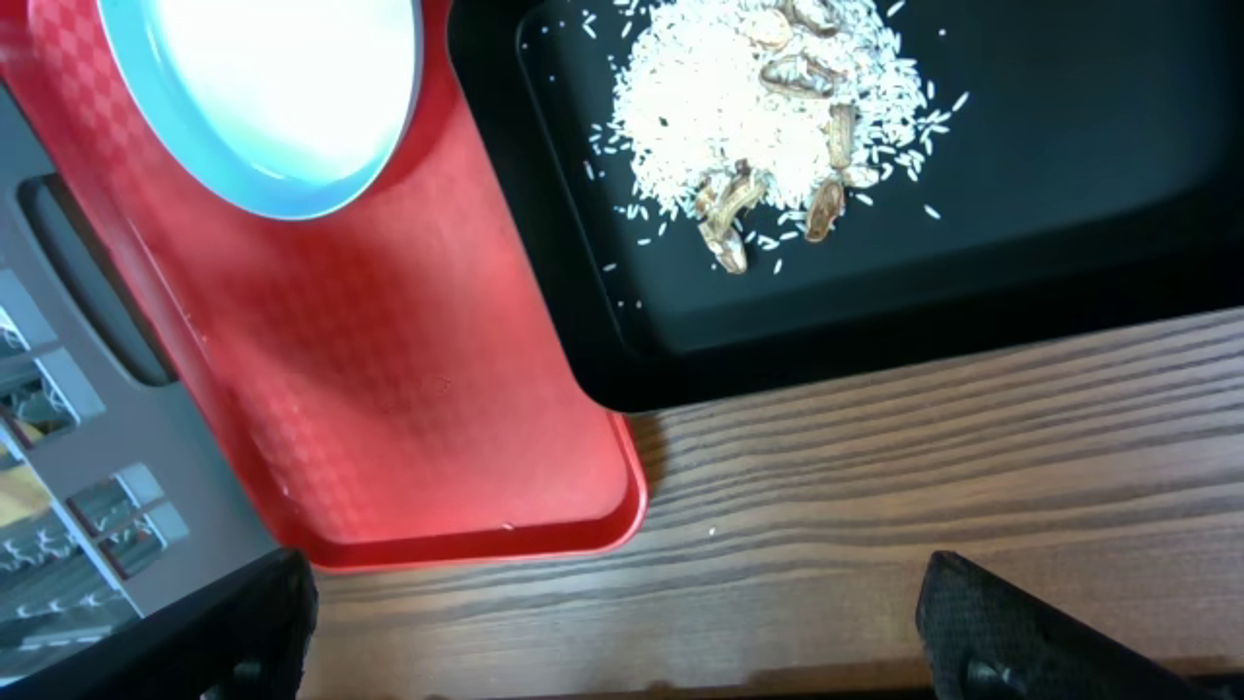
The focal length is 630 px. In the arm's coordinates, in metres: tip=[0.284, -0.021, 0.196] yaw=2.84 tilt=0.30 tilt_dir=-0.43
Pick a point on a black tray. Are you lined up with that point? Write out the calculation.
Black tray: at (1081, 181)
Spot straight below the gripper: (758, 260)
Gap right in the picture ≈ 0.112 m
Gap up in the picture ≈ 0.039 m
Picture right, in the arm's axes = (cos(yaw), sin(yaw)) = (cos(2.84), sin(2.84)) = (-0.955, 0.297)
Picture up, in the arm's axes = (-sin(yaw), cos(yaw)) = (-0.297, -0.955)
Move = gap right × picture right + gap up × picture up = 0.112 × (-0.955, 0.297) + 0.039 × (-0.297, -0.955) = (-0.119, -0.004) m
New position = tip + move = (0.284, -0.021) + (-0.119, -0.004) = (0.165, -0.025) m
Distance to move = √((-0.119)² + (-0.004)²) = 0.119 m
Lined up (within 0.02 m)? 0.119 ≥ 0.02, so no
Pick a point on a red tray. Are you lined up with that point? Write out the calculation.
Red tray: at (424, 450)
Spot straight below the gripper: (758, 260)
Gap right in the picture ≈ -0.189 m
Gap up in the picture ≈ -0.136 m
Picture right, in the arm's axes = (cos(yaw), sin(yaw)) = (cos(2.84), sin(2.84)) = (-0.955, 0.297)
Picture up, in the arm's axes = (-sin(yaw), cos(yaw)) = (-0.297, -0.955)
Move = gap right × picture right + gap up × picture up = -0.189 × (-0.955, 0.297) + (-0.136) × (-0.297, -0.955) = (0.221, 0.074) m
New position = tip + move = (0.284, -0.021) + (0.221, 0.074) = (0.505, 0.053) m
Distance to move = √(0.221² + 0.074²) = 0.233 m
Lined up (within 0.02 m)? 0.233 ≥ 0.02, so no
